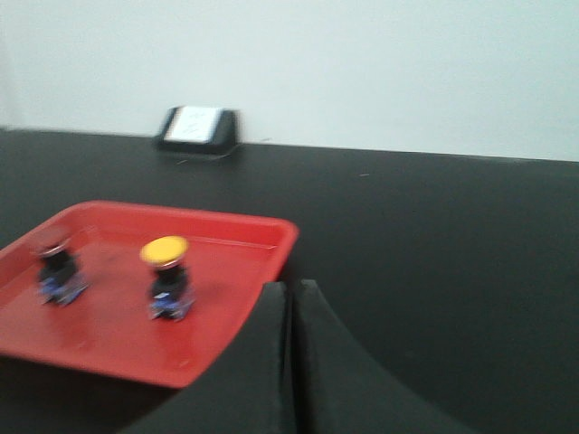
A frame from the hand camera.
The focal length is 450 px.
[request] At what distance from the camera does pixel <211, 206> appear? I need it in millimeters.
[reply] 682 millimeters
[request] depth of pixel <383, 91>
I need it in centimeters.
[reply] 82.2 centimeters
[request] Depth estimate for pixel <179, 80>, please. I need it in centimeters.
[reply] 92.6 centimeters
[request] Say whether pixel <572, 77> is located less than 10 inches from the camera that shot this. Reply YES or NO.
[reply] NO
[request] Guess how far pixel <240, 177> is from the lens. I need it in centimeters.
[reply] 77.5 centimeters
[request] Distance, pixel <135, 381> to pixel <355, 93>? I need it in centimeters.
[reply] 63.0 centimeters
